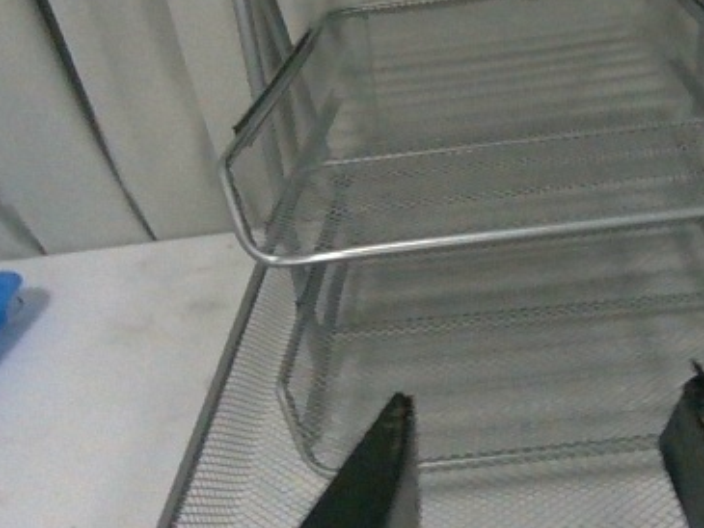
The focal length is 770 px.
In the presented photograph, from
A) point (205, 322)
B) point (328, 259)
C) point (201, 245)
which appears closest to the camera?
point (328, 259)

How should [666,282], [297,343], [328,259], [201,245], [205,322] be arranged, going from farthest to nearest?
[201,245], [205,322], [666,282], [297,343], [328,259]

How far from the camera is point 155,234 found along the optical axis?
72.0 centimetres

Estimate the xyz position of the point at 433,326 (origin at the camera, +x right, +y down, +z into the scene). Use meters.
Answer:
(0.057, 0.043, 0.533)

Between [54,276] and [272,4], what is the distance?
0.349 m

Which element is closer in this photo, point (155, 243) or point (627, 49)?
point (627, 49)

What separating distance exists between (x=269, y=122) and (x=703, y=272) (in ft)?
1.039

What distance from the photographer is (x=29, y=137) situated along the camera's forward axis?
0.663 meters

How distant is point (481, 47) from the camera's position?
0.597 metres

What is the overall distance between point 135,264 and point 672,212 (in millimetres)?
508

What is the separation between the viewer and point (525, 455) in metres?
0.415

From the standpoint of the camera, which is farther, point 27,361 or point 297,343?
point 27,361

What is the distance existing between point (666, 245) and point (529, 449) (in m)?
0.226

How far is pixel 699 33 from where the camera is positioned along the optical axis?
498 millimetres

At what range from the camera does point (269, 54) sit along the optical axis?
503 mm

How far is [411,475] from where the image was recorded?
3.57 inches

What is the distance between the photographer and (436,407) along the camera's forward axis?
466 mm

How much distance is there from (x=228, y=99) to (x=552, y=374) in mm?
340

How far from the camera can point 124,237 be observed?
0.730 metres

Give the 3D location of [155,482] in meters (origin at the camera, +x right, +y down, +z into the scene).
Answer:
(-0.113, 0.128, 0.472)

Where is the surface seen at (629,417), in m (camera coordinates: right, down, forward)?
(0.158, 0.088, 0.425)

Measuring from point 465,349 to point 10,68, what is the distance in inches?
16.42

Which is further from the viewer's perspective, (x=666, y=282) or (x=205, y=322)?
(x=205, y=322)
